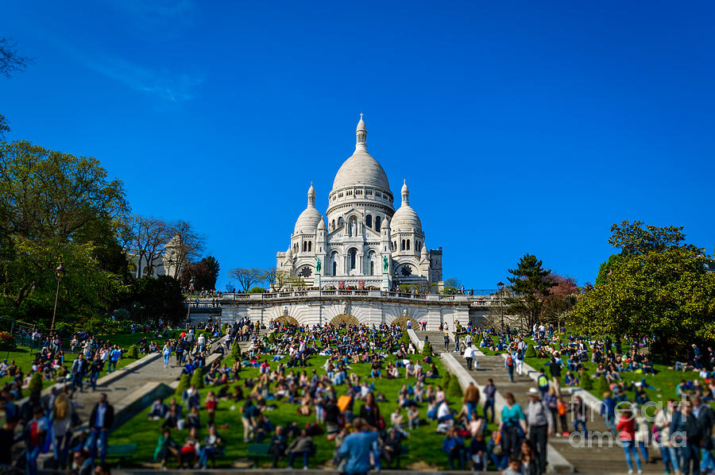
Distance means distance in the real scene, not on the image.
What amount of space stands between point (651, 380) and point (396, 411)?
12035 millimetres

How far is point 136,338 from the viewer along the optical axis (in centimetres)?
3803

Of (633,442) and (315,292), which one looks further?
(315,292)

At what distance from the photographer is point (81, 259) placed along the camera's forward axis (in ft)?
117

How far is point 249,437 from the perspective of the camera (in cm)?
1491

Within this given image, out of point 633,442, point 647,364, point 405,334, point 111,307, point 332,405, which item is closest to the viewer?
point 633,442

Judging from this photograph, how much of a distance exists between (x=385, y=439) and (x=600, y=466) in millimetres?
5016

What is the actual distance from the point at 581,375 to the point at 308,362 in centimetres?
1262

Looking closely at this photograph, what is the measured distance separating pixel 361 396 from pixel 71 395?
882 cm

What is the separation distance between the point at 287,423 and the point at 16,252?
2757 centimetres

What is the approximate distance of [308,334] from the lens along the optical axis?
37656 mm

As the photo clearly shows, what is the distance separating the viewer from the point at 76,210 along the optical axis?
131 feet

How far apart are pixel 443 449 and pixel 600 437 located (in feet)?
15.7

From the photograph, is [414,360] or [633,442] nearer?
[633,442]

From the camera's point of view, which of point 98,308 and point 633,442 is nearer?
point 633,442

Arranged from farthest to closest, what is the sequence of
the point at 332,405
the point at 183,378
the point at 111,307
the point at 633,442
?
the point at 111,307, the point at 183,378, the point at 332,405, the point at 633,442

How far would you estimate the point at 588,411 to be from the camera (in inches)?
694

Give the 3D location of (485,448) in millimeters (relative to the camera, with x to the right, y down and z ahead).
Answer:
(2884, 4742, 12828)

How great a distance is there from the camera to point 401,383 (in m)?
22.9

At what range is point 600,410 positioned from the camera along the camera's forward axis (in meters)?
16.9

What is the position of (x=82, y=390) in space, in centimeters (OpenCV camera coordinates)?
(-944, 525, 1958)

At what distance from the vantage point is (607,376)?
2222cm

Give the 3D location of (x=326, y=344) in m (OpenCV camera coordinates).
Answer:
(-1.76, 6.13, 32.75)
